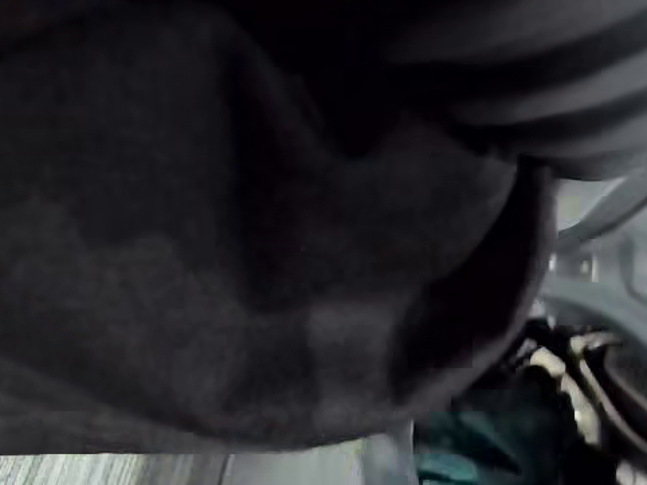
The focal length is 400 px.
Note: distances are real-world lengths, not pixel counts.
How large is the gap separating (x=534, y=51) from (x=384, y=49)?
0.076ft

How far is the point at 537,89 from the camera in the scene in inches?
2.54

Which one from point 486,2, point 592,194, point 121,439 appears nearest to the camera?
point 486,2

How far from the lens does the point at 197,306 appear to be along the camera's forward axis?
0.069 m

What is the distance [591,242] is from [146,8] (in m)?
0.464

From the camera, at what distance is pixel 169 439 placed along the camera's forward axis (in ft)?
0.279

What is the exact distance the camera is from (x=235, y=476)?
0.636 m

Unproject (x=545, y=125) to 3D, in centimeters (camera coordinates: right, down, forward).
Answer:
(4.1, -2.2, 7.2)

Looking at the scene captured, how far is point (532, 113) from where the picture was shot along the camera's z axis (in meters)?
0.070

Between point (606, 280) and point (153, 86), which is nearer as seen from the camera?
point (153, 86)

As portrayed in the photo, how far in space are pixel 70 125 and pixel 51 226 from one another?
1.4cm

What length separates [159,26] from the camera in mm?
62

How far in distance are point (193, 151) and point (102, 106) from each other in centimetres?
1.3

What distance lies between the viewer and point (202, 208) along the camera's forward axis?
0.066m

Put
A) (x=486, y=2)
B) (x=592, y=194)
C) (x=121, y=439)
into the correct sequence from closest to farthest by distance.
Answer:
(x=486, y=2), (x=121, y=439), (x=592, y=194)

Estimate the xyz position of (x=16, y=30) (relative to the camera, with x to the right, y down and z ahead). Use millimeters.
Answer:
(-40, -28, 56)

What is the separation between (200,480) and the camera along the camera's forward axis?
603 mm

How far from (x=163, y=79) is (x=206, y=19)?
13mm

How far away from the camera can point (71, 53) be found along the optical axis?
2.27 inches

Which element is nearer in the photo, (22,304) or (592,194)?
(22,304)

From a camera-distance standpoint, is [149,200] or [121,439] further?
[121,439]

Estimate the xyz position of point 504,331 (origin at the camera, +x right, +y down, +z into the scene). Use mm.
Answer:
(36, 18, 80)
